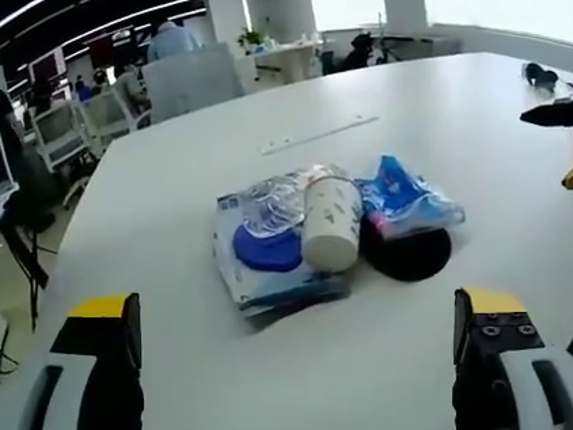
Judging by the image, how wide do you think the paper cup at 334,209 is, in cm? 5.1
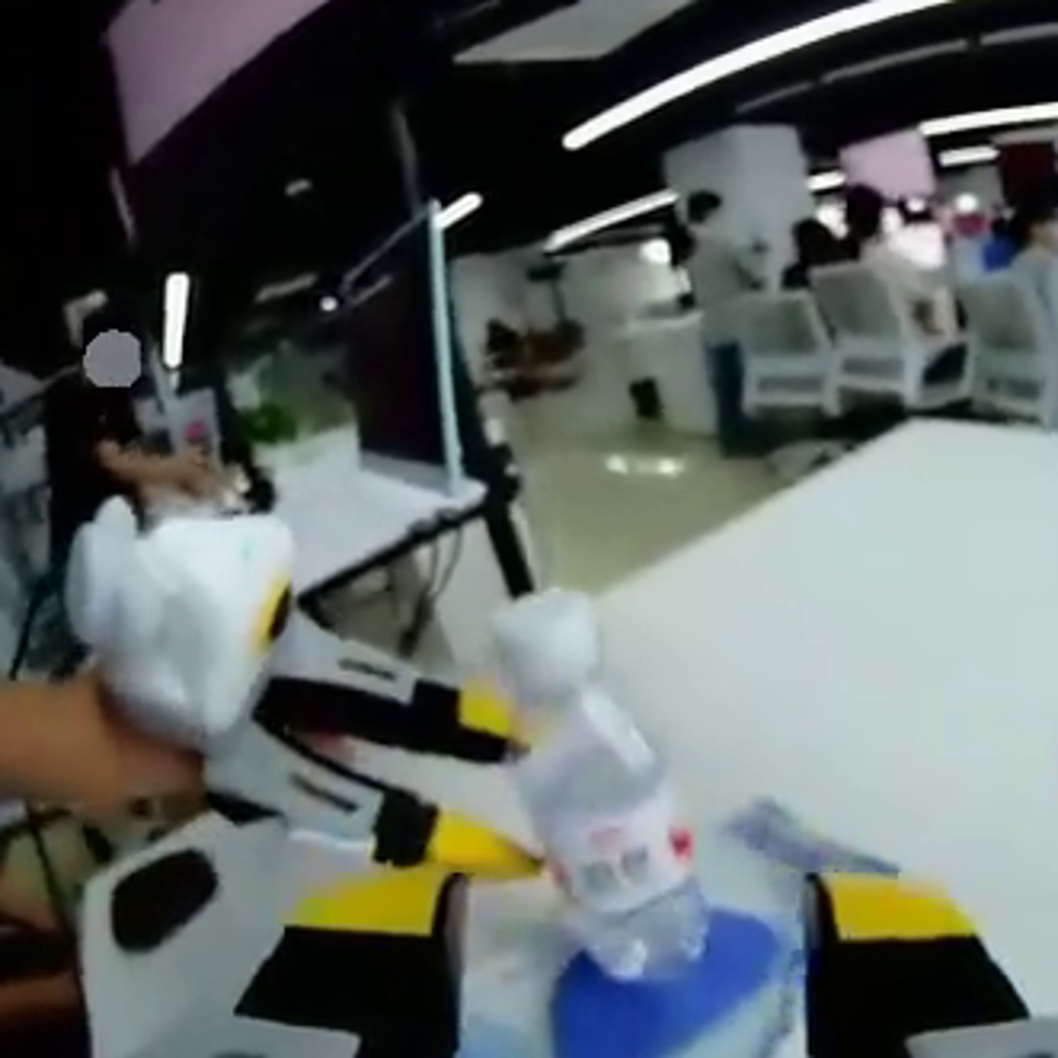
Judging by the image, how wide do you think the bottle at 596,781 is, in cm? 4.8
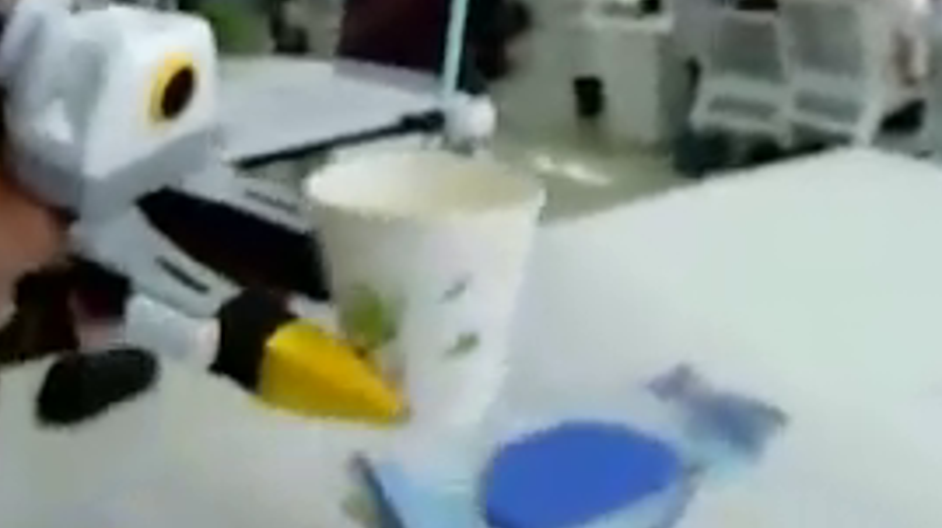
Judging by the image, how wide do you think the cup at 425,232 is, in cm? 6.3
